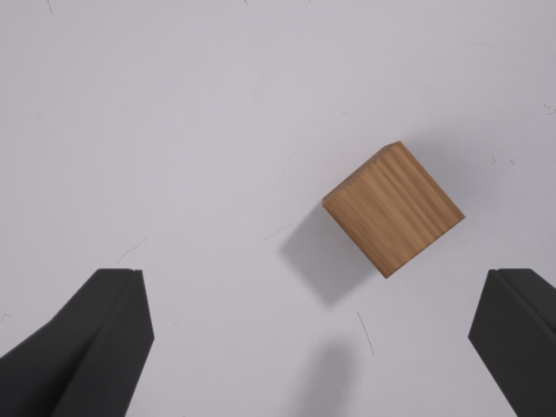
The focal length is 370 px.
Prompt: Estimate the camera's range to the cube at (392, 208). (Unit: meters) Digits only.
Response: 0.117

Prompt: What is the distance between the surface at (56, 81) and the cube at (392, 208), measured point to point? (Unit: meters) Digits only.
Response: 0.148

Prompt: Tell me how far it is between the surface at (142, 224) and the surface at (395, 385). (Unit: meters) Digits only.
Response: 0.127

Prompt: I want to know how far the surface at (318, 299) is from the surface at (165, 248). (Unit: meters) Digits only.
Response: 0.069

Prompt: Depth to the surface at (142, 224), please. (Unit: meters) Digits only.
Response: 0.161

